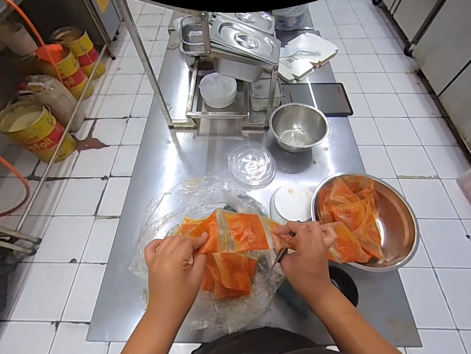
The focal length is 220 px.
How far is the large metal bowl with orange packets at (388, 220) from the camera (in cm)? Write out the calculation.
Edge pixels: (311, 219), (417, 220)
Physical size ≈ 25.9 cm
Size in the image = sqrt((417 - 311)^2 + (220 - 219)^2) = 106 px
Depth = focal length * physical size / size in the image = 220 * 25.9 / 106 = 53.8 cm
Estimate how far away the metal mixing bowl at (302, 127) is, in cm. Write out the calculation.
Edge pixels: (269, 127), (329, 127)
Physical size ≈ 18.9 cm
Size in the image = 329 - 269 = 60 px
Depth = focal length * physical size / size in the image = 220 * 18.9 / 60 = 69.3 cm
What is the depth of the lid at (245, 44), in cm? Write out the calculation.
Edge pixels: (209, 29), (279, 51)
Physical size ≈ 19.0 cm
Size in the image = sqrt((279 - 209)^2 + (51 - 29)^2) = 73 px
Depth = focal length * physical size / size in the image = 220 * 19.0 / 73 = 57.3 cm
